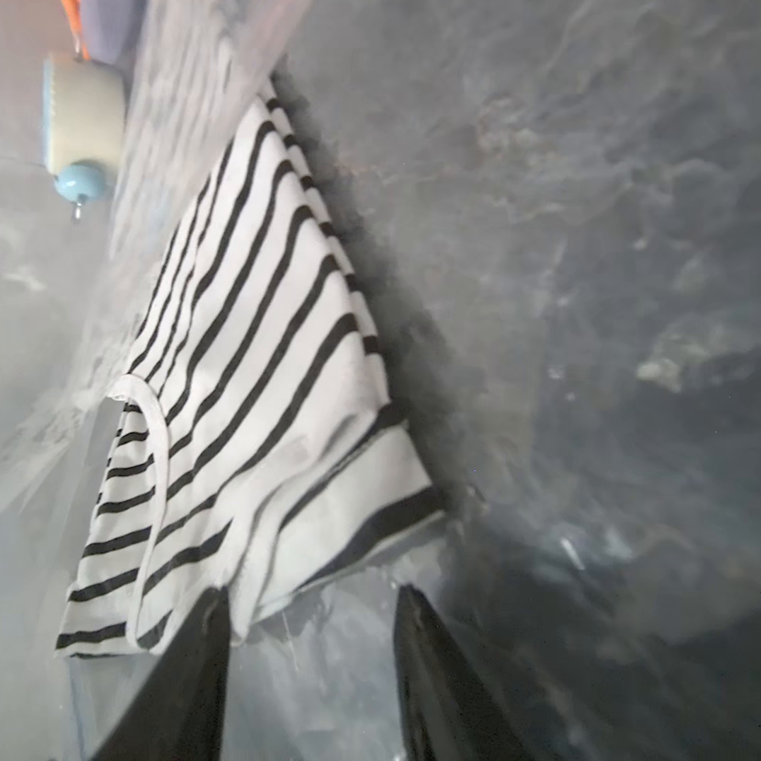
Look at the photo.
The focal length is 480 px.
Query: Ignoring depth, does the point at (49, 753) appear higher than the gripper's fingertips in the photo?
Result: no
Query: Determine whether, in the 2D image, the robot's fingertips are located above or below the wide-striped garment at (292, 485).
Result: below
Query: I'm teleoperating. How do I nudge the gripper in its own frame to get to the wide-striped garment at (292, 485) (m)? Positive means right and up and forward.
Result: [-0.008, +0.007, +0.025]
